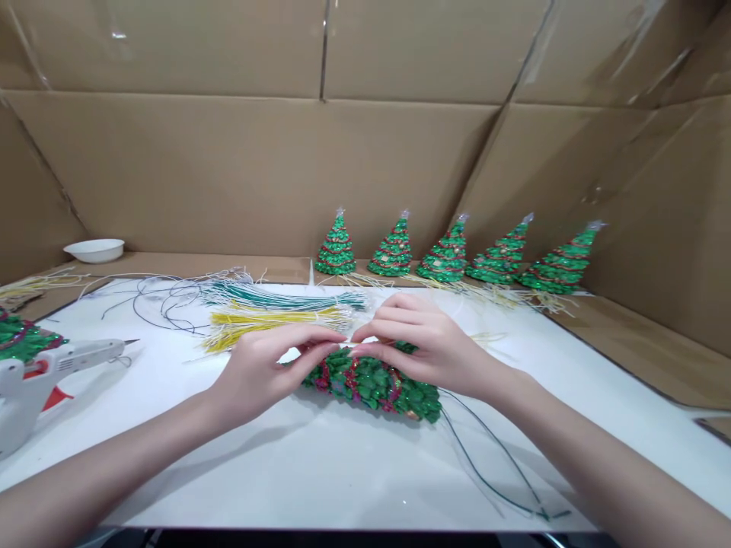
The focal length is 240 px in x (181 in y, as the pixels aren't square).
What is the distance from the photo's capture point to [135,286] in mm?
383

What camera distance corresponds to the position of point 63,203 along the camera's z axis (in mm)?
397

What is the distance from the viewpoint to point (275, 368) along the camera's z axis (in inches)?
6.94

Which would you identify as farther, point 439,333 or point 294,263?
point 294,263

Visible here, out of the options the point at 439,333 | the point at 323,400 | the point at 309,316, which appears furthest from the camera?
the point at 309,316

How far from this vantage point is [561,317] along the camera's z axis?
50.2 cm

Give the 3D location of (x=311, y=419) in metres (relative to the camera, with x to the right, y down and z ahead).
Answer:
(-0.055, 0.198, 0.241)

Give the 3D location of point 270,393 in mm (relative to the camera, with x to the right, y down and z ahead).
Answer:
(-70, 118, 166)

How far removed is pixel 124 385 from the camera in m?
0.217

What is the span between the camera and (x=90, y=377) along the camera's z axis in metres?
0.216

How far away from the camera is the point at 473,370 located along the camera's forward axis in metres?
0.197

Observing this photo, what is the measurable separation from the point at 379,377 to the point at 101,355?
0.300 metres

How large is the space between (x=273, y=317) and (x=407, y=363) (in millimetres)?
220

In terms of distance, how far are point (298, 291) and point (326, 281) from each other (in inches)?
2.95

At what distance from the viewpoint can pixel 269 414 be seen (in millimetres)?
233

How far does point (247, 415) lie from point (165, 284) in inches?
16.47

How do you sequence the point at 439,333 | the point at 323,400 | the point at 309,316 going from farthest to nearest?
the point at 309,316, the point at 323,400, the point at 439,333

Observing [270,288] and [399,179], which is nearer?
[270,288]

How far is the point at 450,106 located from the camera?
1.656 ft

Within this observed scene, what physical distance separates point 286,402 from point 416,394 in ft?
0.451

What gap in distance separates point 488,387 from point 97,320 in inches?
20.58

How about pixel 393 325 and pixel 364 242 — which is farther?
pixel 364 242

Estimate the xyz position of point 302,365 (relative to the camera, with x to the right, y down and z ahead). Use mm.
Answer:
(-51, 100, 190)
